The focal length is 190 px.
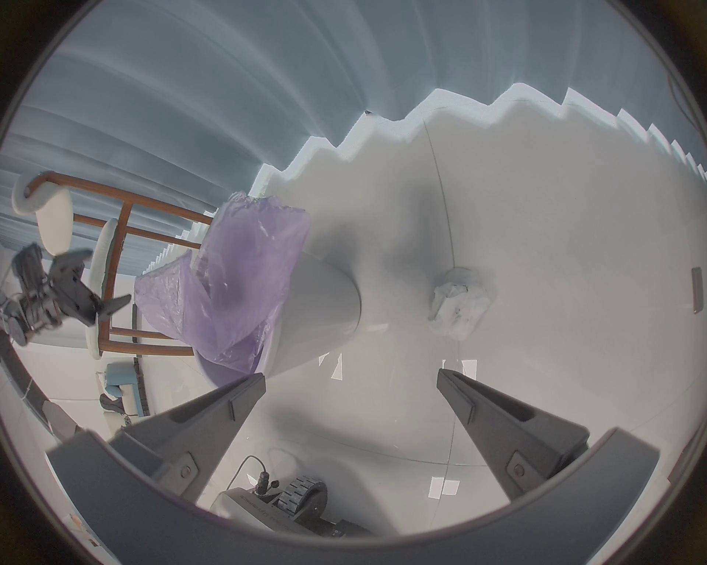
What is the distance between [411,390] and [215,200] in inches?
35.45

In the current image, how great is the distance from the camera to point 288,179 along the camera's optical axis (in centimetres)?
52.5

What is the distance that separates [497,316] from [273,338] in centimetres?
30.8

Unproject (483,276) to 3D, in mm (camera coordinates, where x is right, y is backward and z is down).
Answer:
(216, -276, -13)

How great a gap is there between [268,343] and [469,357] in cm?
28.6

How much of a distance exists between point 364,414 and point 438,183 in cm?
47.7

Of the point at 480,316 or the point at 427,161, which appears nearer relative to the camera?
the point at 480,316

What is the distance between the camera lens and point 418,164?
1.150 feet

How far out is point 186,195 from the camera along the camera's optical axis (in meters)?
0.550

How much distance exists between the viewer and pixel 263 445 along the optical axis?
17.88 inches

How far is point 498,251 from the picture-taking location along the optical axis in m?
0.265

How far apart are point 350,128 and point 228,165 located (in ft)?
1.270

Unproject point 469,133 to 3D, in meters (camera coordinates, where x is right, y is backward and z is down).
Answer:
(0.252, -0.299, -0.321)

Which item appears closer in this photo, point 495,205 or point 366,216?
point 495,205

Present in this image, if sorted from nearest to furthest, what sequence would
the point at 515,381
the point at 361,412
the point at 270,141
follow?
the point at 515,381
the point at 361,412
the point at 270,141

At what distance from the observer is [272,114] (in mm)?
362

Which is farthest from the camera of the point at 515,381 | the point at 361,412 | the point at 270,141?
the point at 270,141

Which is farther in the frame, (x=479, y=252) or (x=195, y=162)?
(x=195, y=162)

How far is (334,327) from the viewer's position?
280mm

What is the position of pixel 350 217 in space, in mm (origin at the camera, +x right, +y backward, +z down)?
(-3, -411, -147)

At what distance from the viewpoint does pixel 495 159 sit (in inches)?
10.79

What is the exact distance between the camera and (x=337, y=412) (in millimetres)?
356
